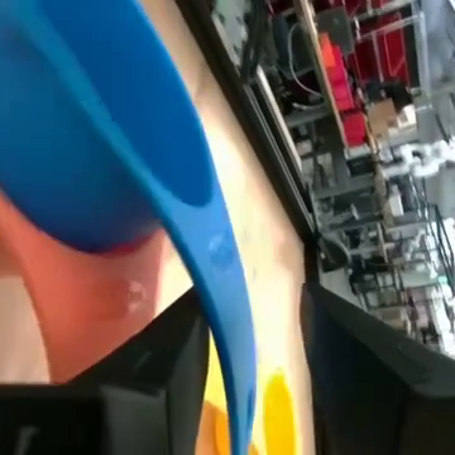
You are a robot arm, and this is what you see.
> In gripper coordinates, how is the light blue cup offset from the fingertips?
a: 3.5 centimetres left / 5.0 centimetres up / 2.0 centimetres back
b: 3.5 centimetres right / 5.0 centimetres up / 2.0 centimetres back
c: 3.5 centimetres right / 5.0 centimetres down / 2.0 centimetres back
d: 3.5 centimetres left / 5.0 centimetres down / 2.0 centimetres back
a: 3.5 centimetres left / 5.0 centimetres up / 2.0 centimetres back
